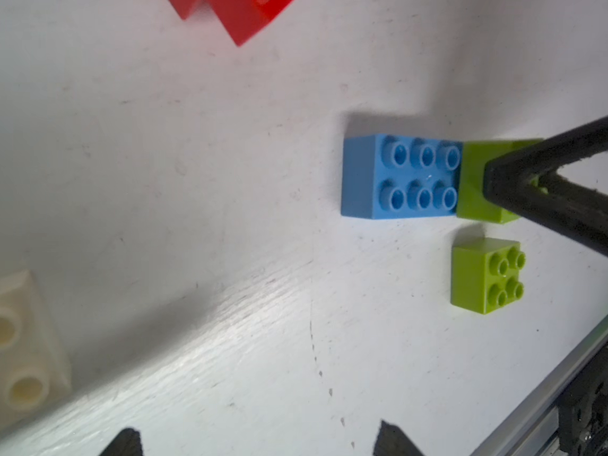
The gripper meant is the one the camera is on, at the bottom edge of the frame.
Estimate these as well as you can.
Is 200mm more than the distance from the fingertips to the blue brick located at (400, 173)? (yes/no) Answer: Yes
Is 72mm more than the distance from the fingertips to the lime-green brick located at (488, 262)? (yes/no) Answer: No
